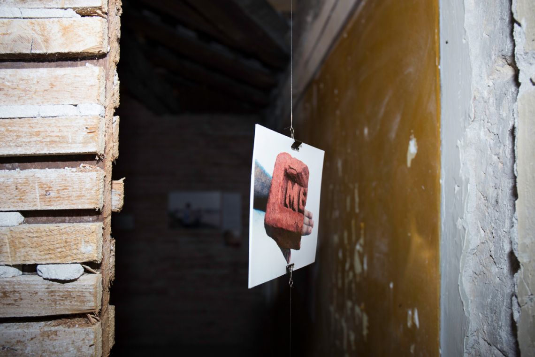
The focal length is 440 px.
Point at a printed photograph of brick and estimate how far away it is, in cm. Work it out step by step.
Pixel: (282, 205)
Endpoints: (276, 277), (287, 137)
Apparent span = √((287 - 276)² + (277 - 137)²) = 140 px
Physical span ≈ 17.9 cm
Distance from the camera = focal length × physical span / apparent span = 440 × 17.9 / 140 = 56.3 cm
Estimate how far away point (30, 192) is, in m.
0.512
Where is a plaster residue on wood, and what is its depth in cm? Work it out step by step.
Pixel: (60, 271)
Endpoints: (37, 271), (83, 272)
Apparent span = √((83 - 37)² + (272 - 271)²) = 46 px
Physical span ≈ 5.3 cm
Distance from the camera = focal length × physical span / apparent span = 440 × 5.3 / 46 = 50.7 cm
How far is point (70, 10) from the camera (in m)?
0.523
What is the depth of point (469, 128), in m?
0.505
